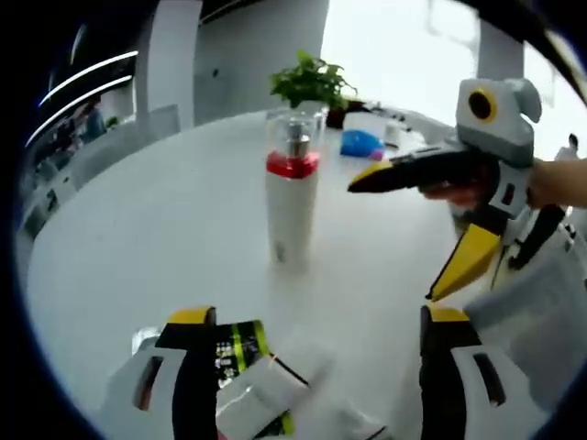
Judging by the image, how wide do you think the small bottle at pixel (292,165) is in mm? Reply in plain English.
The real width of the small bottle at pixel (292,165) is roughly 42 millimetres.

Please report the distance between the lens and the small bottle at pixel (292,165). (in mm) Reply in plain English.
The small bottle at pixel (292,165) appears at a camera distance of 144 millimetres.

